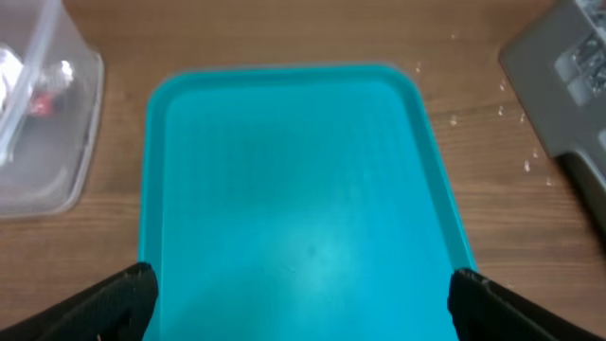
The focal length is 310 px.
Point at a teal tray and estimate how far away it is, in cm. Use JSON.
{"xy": [304, 247], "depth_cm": 29.4}
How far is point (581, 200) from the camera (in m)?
0.344
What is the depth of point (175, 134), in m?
0.324
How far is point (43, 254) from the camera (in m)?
0.271
